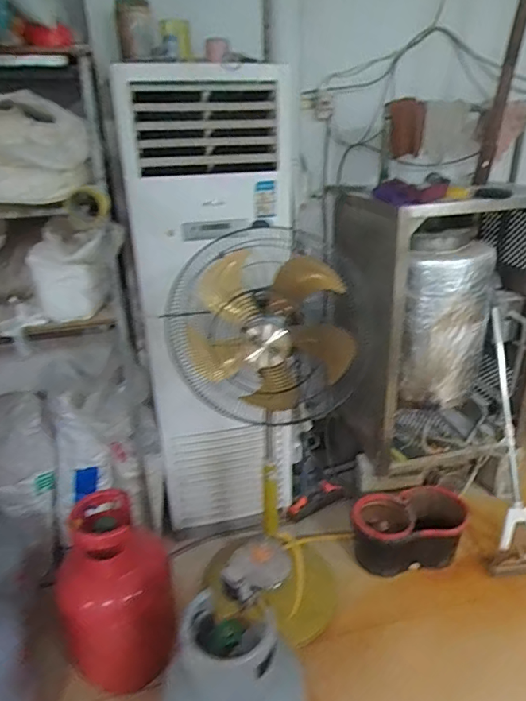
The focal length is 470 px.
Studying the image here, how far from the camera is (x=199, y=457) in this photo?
6.087ft

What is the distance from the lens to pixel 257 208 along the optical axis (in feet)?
4.998

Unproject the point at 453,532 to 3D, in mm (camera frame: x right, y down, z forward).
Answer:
(694, 665, 1731)

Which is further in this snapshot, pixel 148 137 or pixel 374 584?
pixel 374 584

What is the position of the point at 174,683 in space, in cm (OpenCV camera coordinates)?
(-18.9, 71.2, 101.4)

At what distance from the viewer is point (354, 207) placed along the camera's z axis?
1787 millimetres

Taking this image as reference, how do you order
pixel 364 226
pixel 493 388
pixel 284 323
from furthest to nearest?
pixel 493 388
pixel 364 226
pixel 284 323

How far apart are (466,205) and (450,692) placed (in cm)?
152.8

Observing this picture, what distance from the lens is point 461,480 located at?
215.5 centimetres

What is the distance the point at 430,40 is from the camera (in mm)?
1871

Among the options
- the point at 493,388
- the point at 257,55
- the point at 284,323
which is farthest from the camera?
the point at 493,388

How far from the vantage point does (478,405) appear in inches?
81.55

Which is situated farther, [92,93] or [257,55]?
[257,55]

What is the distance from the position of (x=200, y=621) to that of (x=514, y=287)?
5.479 feet

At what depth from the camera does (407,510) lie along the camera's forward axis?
71.23 inches

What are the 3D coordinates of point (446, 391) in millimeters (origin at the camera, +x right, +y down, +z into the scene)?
(727, 162, 1876)

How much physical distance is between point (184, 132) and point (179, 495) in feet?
4.362

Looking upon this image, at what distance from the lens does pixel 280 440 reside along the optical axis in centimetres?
187.8

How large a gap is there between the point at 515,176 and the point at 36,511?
236.2 cm

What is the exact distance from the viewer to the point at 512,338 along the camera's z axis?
1904 mm

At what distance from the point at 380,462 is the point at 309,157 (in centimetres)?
126.8

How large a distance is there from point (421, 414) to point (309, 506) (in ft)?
2.142

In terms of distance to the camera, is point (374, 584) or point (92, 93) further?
point (374, 584)
